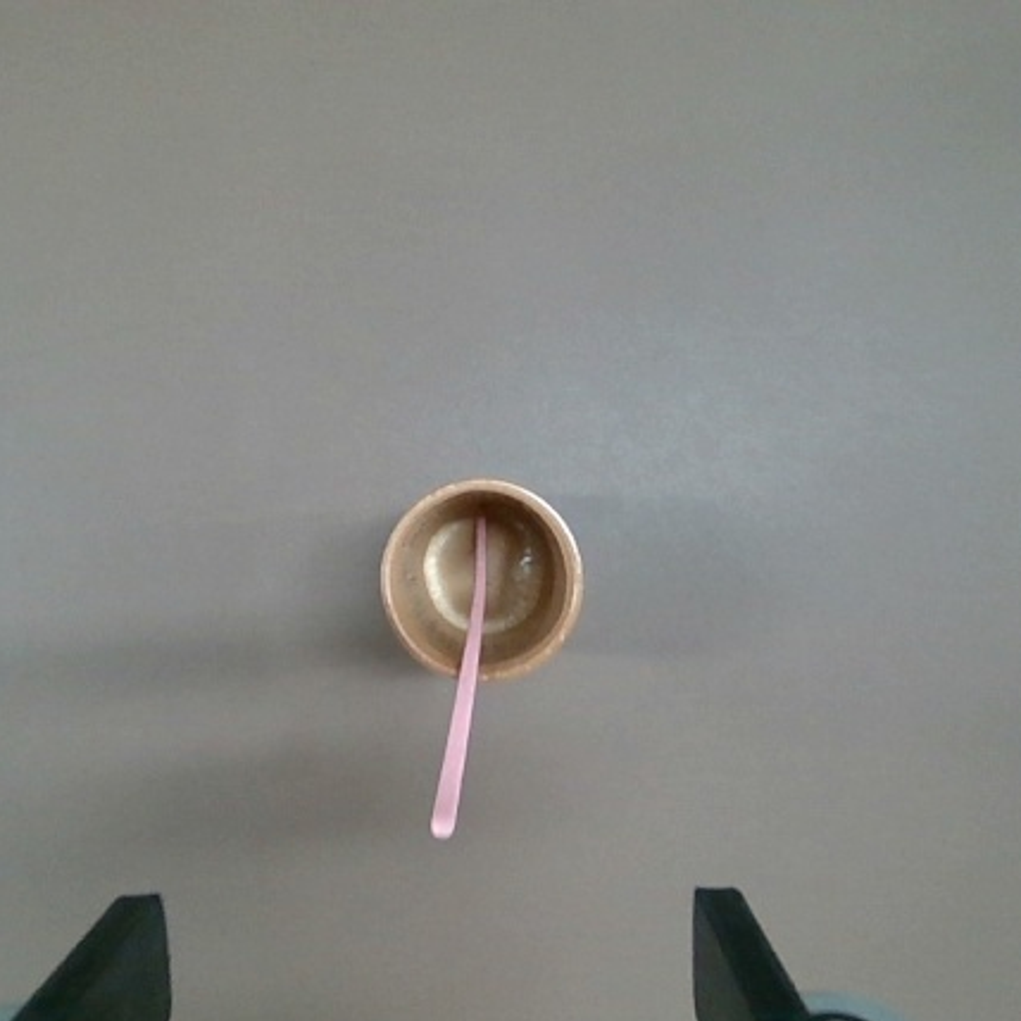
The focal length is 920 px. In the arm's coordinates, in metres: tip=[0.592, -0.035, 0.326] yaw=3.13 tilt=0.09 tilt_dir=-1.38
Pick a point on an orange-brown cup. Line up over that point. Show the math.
Orange-brown cup: pixel (536, 581)
Spot straight below the gripper: (476, 669)
Gap right in the picture: about 0.032 m
Gap up in the picture: about 0.047 m
Picture right, in the arm's axes = (cos(yaw), sin(yaw)) = (cos(3.13), sin(3.13)) = (-1.000, 0.012)
Picture up, in the arm's axes = (-sin(yaw), cos(yaw)) = (-0.012, -1.000)
Move = gap right * picture right + gap up * picture up = 0.032 * (-1.000, 0.012) + 0.047 * (-0.012, -1.000) = (-0.033, -0.047) m
Goal = tip + move = (0.592, -0.035) + (-0.033, -0.047) = (0.559, -0.082) m
Distance to move = sqrt((-0.033)^2 + (-0.047)^2) = 0.057 m
Lined up to begin with (within 0.02 m)? 0.057 >= 0.02, so no
